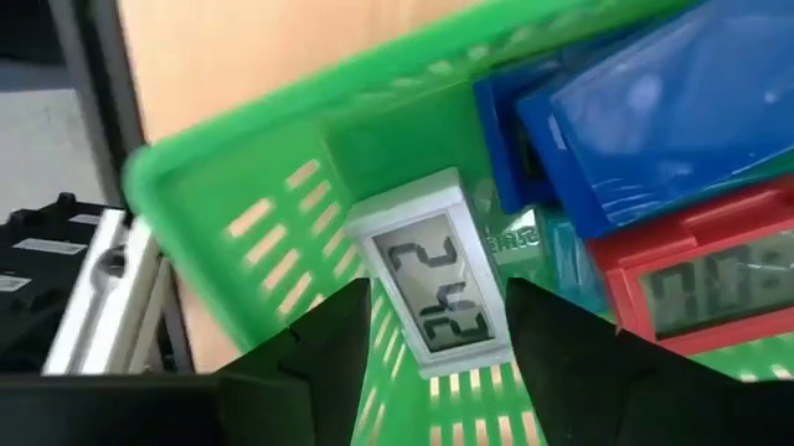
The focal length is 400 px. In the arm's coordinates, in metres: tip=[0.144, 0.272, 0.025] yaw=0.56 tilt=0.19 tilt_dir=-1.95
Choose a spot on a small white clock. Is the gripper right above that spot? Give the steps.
Small white clock: pixel (427, 279)
Going straight down, the gripper lands at: (438, 286)
Error right in the image: about -0.003 m
Error up in the image: about 0.002 m
Image right, in the arm's axes = (cos(yaw), sin(yaw)) = (cos(0.56), sin(0.56)) = (0.847, 0.531)
Image up, in the arm's axes = (-sin(yaw), cos(yaw)) = (-0.531, 0.847)
Move = error right * image right + error up * image up = -0.003 * (0.847, 0.531) + 0.002 * (-0.531, 0.847) = (-0.004, 0.000) m
Goal = tip + move = (0.144, 0.272) + (-0.004, 0.000) = (0.140, 0.272) m
Length of the move = sqrt((-0.004)^2 + 0.000^2) = 0.004 m
Lined up (within 0.02 m)? 0.004 < 0.02, so yes
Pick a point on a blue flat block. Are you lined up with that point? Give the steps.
Blue flat block: pixel (671, 112)
Going straight down, the gripper lands at: (438, 286)
Error right in the image: about 0.040 m
Error up in the image: about 0.051 m
Image right, in the arm's axes = (cos(yaw), sin(yaw)) = (cos(0.56), sin(0.56)) = (0.847, 0.531)
Image up, in the arm's axes = (-sin(yaw), cos(yaw)) = (-0.531, 0.847)
Move = error right * image right + error up * image up = 0.040 * (0.847, 0.531) + 0.051 * (-0.531, 0.847) = (0.007, 0.064) m
Goal = tip + move = (0.144, 0.272) + (0.007, 0.064) = (0.151, 0.336) m
Length of the move = sqrt(0.007^2 + 0.064^2) = 0.064 m
Lined up (within 0.02 m)? 0.064 >= 0.02, so no
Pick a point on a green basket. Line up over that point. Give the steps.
Green basket: pixel (248, 212)
Going straight down, the gripper lands at: (438, 286)
Error right in the image: about -0.037 m
Error up in the image: about 0.033 m
Image right, in the arm's axes = (cos(yaw), sin(yaw)) = (cos(0.56), sin(0.56)) = (0.847, 0.531)
Image up, in the arm's axes = (-sin(yaw), cos(yaw)) = (-0.531, 0.847)
Move = error right * image right + error up * image up = -0.037 * (0.847, 0.531) + 0.033 * (-0.531, 0.847) = (-0.049, 0.008) m
Goal = tip + move = (0.144, 0.272) + (-0.049, 0.008) = (0.095, 0.280) m
Length of the move = sqrt((-0.049)^2 + 0.008^2) = 0.050 m
Lined up before the move (within 0.02 m)? 0.050 >= 0.02, so no
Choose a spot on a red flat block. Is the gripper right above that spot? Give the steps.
Red flat block: pixel (695, 285)
Going straight down, the gripper lands at: (438, 286)
Error right in the image: about 0.058 m
Error up in the image: about 0.013 m
Image right, in the arm's axes = (cos(yaw), sin(yaw)) = (cos(0.56), sin(0.56)) = (0.847, 0.531)
Image up, in the arm's axes = (-sin(yaw), cos(yaw)) = (-0.531, 0.847)
Move = error right * image right + error up * image up = 0.058 * (0.847, 0.531) + 0.013 * (-0.531, 0.847) = (0.042, 0.042) m
Goal = tip + move = (0.144, 0.272) + (0.042, 0.042) = (0.186, 0.314) m
Length of the move = sqrt(0.042^2 + 0.042^2) = 0.059 m
Lined up (within 0.02 m)? 0.059 >= 0.02, so no
